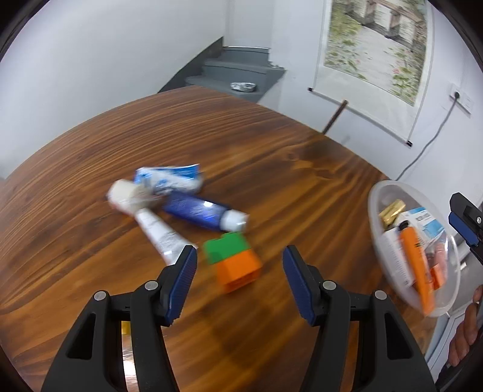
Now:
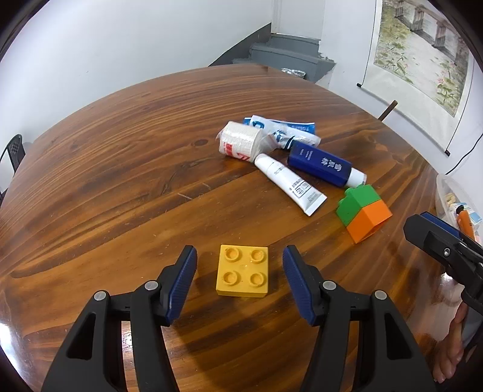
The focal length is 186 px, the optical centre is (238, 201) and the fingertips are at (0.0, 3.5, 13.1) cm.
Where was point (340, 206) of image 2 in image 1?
[208, 256]
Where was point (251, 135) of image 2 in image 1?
[129, 194]
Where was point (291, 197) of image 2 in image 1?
[158, 251]
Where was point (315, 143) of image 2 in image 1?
[193, 188]
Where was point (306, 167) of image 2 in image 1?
[180, 216]
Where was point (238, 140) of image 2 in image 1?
[119, 200]
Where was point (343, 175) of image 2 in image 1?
[213, 221]
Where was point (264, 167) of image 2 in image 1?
[141, 222]
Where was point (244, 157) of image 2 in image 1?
[128, 213]
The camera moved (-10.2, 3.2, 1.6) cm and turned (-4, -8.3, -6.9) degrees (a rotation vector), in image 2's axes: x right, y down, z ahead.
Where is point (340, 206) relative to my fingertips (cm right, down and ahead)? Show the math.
In image 1: (208, 256)
Lens distortion: too large to triangulate
Estimated depth ~ 15.0 cm
Right of the camera ~ 9.2 cm
Down from the camera ~ 0.4 cm
From the fingertips = (right, down, depth) - fingertips = (9.2, 0.4, 15.0) - (0.0, 3.5, 13.1) = (9.2, -3.1, 1.9) cm
Between the fingers? no
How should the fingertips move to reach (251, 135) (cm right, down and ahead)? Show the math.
In image 1: (129, 194)
Lens distortion: too large to triangulate
Estimated depth ~ 17.1 cm
Right of the camera ~ 1.2 cm
Down from the camera ~ -6.4 cm
From the fingertips = (right, down, depth) - fingertips = (1.2, -6.4, 17.1) - (0.0, 3.5, 13.1) = (1.2, -9.9, 4.0) cm
Between the fingers? no
